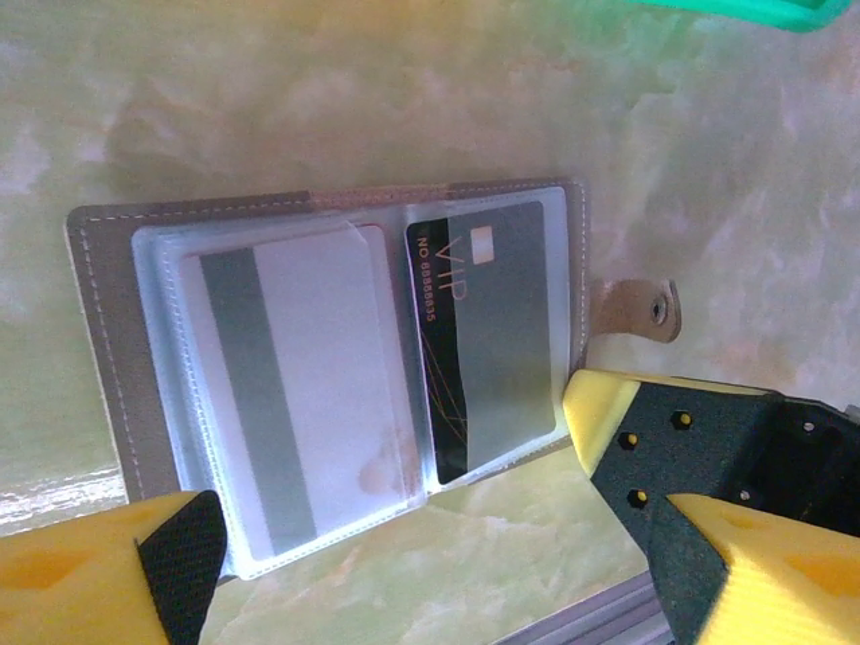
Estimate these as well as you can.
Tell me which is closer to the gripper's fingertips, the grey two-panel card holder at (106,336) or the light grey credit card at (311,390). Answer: The light grey credit card.
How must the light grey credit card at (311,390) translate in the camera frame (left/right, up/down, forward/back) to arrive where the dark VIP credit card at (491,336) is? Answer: Right: 5.3 centimetres / up: 1.4 centimetres / forward: 2.9 centimetres.
